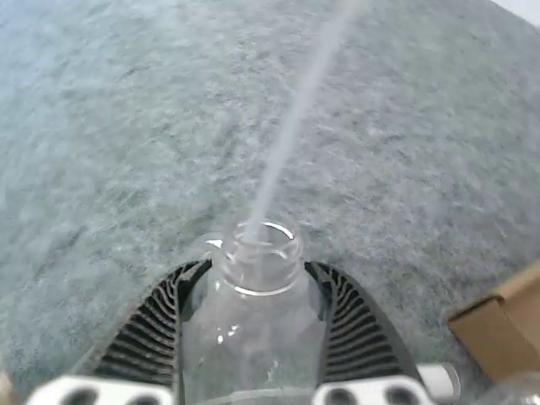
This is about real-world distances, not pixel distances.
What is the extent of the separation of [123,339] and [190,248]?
5.42 inches

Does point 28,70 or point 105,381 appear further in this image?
point 28,70

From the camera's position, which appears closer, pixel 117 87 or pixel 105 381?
pixel 105 381

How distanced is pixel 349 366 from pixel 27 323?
0.613ft

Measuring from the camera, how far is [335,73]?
0.307 m

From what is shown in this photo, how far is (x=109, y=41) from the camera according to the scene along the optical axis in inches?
12.18

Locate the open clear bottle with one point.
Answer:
(253,337)

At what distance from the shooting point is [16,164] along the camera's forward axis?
0.247m

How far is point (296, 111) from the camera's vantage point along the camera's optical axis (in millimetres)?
284

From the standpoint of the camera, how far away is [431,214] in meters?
0.242

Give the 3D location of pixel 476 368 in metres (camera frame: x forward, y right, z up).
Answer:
(0.196, 0.102, -0.085)

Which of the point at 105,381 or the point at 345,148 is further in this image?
the point at 345,148

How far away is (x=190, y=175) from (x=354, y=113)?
0.131 m

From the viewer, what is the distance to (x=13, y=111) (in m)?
0.269

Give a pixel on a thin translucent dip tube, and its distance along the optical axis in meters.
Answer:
[291, 126], 0.276 meters

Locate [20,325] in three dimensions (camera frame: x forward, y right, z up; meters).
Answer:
(0.198, -0.133, -0.063)

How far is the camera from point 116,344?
87 mm

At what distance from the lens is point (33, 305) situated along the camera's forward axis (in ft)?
0.666

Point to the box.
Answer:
(498, 329)

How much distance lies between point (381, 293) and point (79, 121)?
23.1 cm
